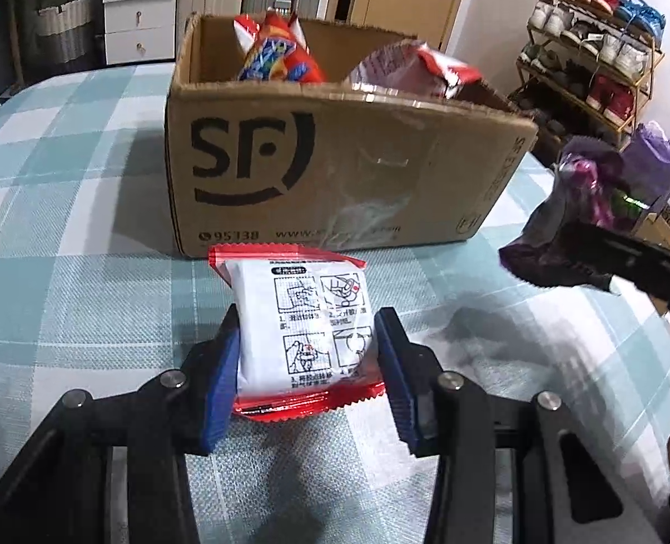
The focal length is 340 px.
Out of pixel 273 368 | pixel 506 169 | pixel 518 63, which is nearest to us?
pixel 273 368

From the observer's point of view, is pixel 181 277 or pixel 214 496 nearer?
pixel 214 496

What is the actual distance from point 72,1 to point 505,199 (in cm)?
205.3

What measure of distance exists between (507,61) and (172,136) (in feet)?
8.776

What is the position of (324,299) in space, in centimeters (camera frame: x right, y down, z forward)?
(-0.4, 1.0, 12.0)

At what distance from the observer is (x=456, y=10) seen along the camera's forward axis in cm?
211.6

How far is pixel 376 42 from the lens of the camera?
0.239 m

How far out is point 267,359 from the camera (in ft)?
0.345

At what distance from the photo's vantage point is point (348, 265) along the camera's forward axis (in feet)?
0.424

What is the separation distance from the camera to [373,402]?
0.527ft

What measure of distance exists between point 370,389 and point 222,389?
0.054 metres

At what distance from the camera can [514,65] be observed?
1871 millimetres

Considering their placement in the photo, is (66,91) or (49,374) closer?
(49,374)

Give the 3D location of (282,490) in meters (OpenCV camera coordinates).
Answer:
(-0.021, 0.095, 0.123)

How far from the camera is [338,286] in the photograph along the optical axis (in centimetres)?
12.4

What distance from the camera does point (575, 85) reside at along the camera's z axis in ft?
3.994

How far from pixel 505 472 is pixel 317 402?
121 mm
